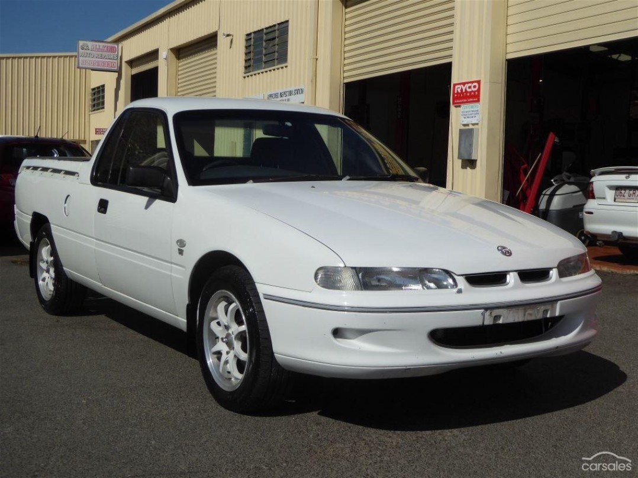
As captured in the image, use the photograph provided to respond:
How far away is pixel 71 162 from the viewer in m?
6.09

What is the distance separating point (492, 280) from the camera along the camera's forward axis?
3.55 meters

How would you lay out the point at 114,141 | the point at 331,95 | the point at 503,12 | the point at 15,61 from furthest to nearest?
the point at 15,61, the point at 331,95, the point at 503,12, the point at 114,141

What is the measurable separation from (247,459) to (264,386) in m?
0.43

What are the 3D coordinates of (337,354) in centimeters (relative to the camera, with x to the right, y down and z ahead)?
(8, 50, 334)

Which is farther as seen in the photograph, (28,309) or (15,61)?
(15,61)

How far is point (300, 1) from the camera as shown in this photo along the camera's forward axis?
15.4m

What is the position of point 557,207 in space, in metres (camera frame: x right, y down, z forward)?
(3.42, -0.45, 11.05)

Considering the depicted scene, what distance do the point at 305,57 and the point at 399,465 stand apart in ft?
42.7

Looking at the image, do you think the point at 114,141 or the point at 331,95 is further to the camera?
the point at 331,95

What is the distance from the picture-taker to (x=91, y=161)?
5.68m

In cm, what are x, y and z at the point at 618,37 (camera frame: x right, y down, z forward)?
(363, -244, 933)

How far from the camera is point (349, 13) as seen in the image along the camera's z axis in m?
14.5

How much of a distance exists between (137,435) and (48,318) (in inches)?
117

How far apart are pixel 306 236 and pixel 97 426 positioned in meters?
1.37

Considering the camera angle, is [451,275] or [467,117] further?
[467,117]

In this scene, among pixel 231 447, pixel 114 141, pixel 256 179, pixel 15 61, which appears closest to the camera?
pixel 231 447

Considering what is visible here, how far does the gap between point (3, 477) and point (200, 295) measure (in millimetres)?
1380

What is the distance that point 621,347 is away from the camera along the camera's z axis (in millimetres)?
5398

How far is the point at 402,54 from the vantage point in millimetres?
13133

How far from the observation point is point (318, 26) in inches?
590

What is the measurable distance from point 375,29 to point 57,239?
902 centimetres

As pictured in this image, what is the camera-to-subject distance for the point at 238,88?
18.2 meters
